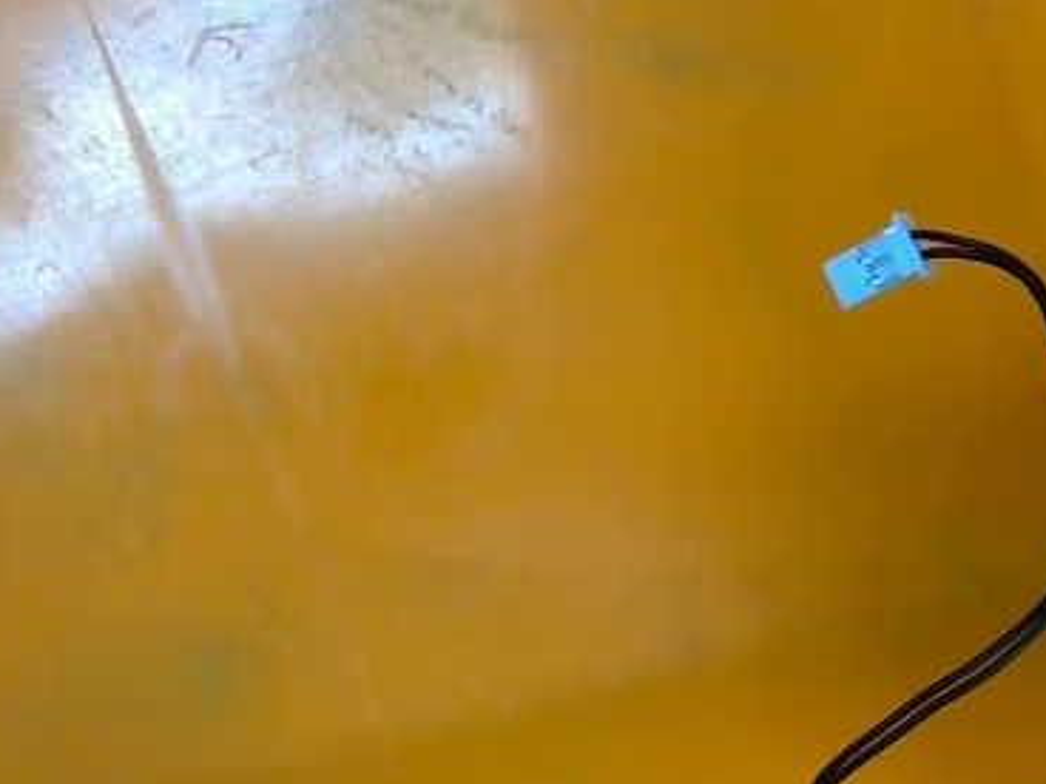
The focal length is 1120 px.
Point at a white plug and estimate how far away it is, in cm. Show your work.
Location: (879, 262)
Endpoints: (832, 297), (918, 241)
Span in the image = √((918 − 832)² + (297 − 241)²) = 103 px
True span ≈ 1.8 cm
Depth = focal length × true span / span in the image = 1120 × 1.8 / 103 = 19.6 cm
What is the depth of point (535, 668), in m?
0.229
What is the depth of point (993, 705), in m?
0.226
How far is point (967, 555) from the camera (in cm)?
21.7
